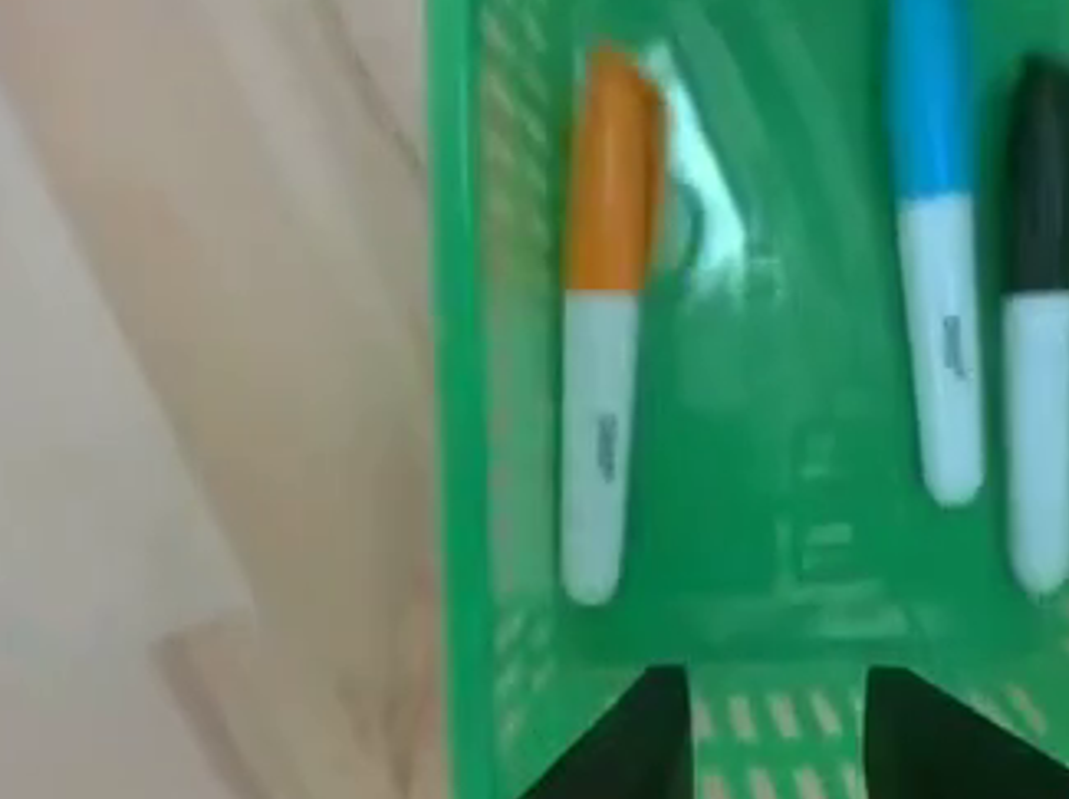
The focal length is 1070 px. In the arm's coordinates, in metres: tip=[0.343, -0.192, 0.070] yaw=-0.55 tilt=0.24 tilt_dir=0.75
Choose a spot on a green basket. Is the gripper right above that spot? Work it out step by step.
Green basket: at (870, 386)
Going straight down, the gripper lands at: (705, 565)
Error right in the picture ≈ 0.028 m
Error up in the picture ≈ 0.031 m
Picture right, in the arm's axes = (cos(yaw), sin(yaw)) = (cos(-0.55), sin(-0.55)) = (0.853, -0.523)
Picture up, in the arm's axes = (-sin(yaw), cos(yaw)) = (0.523, 0.853)
Move = error right × picture right + error up × picture up = 0.028 × (0.853, -0.523) + 0.031 × (0.523, 0.853) = (0.040, 0.012) m
Goal = tip + move = (0.343, -0.192) + (0.040, 0.012) = (0.383, -0.180) m
Distance to move = √(0.040² + 0.012²) = 0.042 m
Lined up (within 0.02 m)? 0.042 ≥ 0.02, so no
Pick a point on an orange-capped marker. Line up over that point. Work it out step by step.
Orange-capped marker: at (600, 317)
Going straight down, the gripper lands at: (705, 565)
Error right in the picture ≈ -0.018 m
Error up in the picture ≈ 0.042 m
Picture right, in the arm's axes = (cos(yaw), sin(yaw)) = (cos(-0.55), sin(-0.55)) = (0.853, -0.523)
Picture up, in the arm's axes = (-sin(yaw), cos(yaw)) = (0.523, 0.853)
Move = error right × picture right + error up × picture up = -0.018 × (0.853, -0.523) + 0.042 × (0.523, 0.853) = (0.007, 0.045) m
Goal = tip + move = (0.343, -0.192) + (0.007, 0.045) = (0.350, -0.147) m
Distance to move = √(0.007² + 0.045²) = 0.046 m
Lined up to begin with (within 0.02 m)? 0.046 ≥ 0.02, so no
